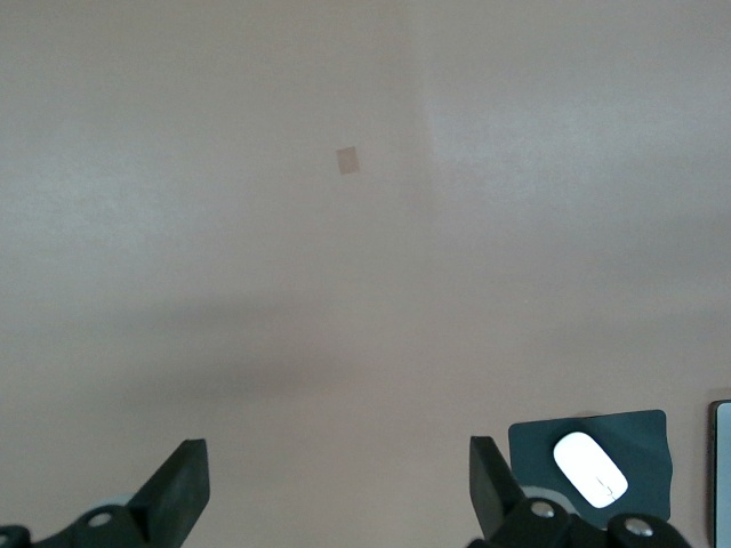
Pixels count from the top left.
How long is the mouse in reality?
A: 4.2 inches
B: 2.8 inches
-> A
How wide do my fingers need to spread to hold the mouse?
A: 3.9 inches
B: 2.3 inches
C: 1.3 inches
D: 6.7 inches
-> B
